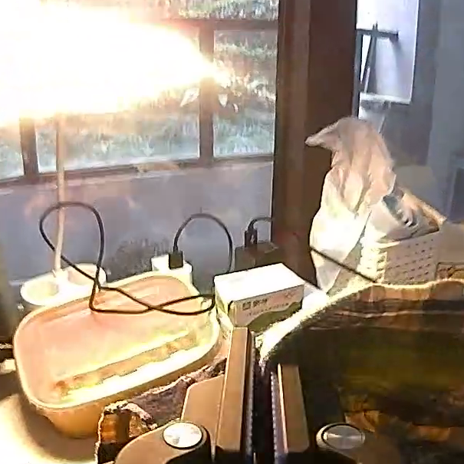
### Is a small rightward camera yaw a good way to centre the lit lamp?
no

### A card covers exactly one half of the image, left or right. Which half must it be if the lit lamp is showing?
right

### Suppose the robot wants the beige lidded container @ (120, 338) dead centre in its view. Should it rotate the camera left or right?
left

